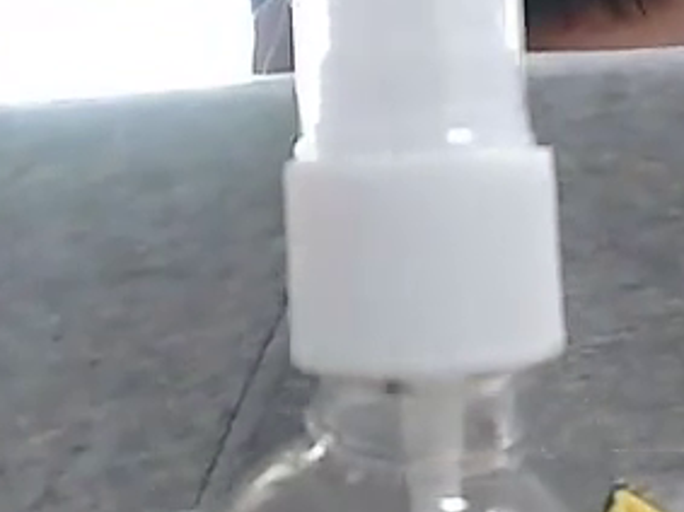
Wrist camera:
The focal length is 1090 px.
Distance of pixel (204, 264) from the lens? Roughly is fine.
About 26 cm.

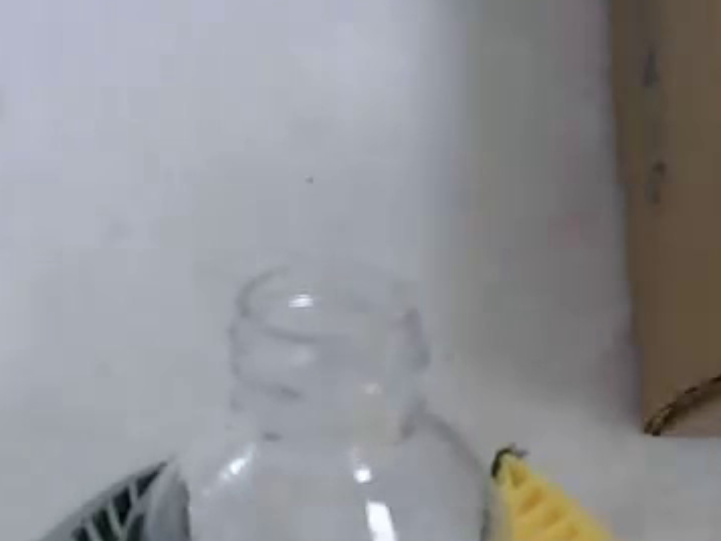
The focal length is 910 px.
Distance of pixel (677, 430) from the lens? Roughly is fine.
About 16 cm.

